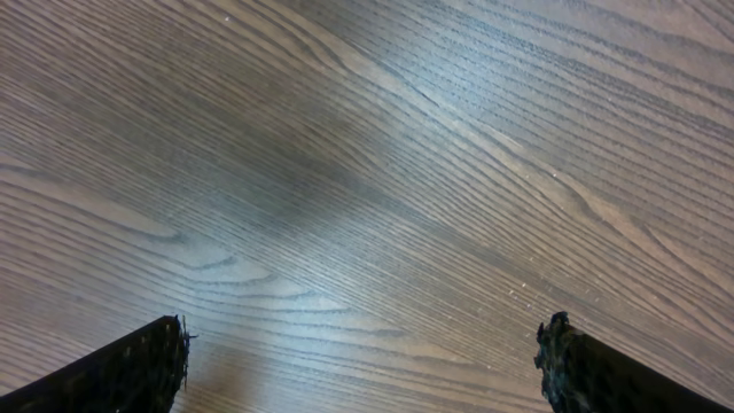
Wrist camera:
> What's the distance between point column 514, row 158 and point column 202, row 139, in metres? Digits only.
0.205
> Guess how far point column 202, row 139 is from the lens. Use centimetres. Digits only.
23.5
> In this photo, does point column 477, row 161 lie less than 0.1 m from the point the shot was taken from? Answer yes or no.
No.
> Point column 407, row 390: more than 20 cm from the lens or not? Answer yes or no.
Yes.
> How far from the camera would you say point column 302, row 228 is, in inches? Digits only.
10.2
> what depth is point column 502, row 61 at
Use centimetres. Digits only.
23.1
